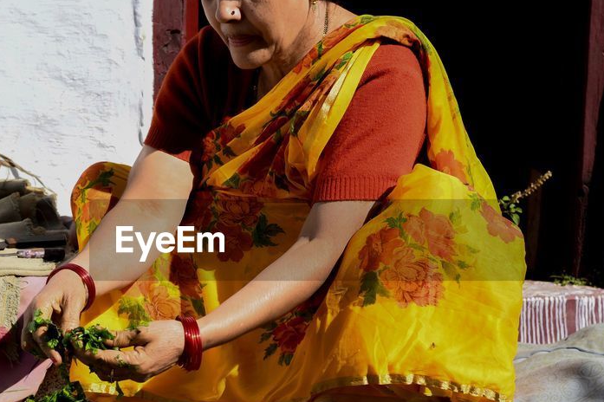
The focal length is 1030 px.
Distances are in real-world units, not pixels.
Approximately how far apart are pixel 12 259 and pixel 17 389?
393 millimetres

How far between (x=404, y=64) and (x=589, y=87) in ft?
5.09

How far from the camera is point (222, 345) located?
2.66m

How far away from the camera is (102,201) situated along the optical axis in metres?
3.00

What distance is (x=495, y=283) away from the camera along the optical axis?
8.31 feet

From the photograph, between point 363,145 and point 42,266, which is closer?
point 363,145

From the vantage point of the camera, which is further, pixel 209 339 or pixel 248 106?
pixel 248 106

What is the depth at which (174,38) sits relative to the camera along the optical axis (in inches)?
152

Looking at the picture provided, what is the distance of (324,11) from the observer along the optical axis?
2835 millimetres

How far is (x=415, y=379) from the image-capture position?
2.41 meters

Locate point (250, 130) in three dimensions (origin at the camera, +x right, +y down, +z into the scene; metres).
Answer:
(-0.14, -0.19, 2.78)

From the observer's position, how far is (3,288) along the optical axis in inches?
117

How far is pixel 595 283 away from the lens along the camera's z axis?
4078mm

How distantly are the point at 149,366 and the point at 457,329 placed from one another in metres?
0.74

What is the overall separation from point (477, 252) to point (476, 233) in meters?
0.06

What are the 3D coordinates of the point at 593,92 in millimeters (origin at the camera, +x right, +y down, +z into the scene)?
(1105, -412, 4000)

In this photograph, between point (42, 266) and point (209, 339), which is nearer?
point (209, 339)

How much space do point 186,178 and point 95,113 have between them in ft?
3.19

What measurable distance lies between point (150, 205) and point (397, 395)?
90 centimetres

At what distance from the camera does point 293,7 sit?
270 cm

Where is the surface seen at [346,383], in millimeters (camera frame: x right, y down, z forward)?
(105, 433, 2444)
